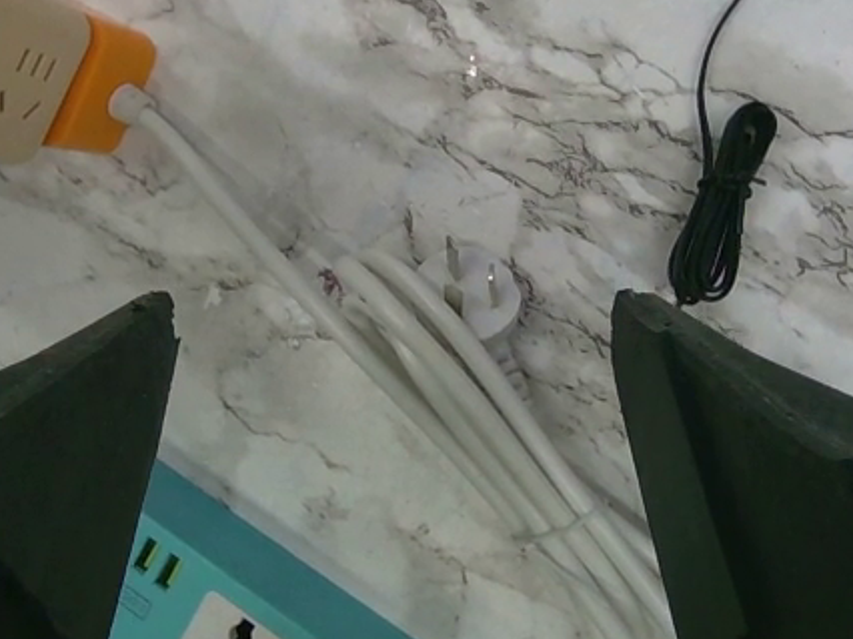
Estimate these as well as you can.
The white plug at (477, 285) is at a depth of 24 centimetres.
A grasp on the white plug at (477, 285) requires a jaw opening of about 2 centimetres.
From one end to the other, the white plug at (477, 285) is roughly 3 centimetres.
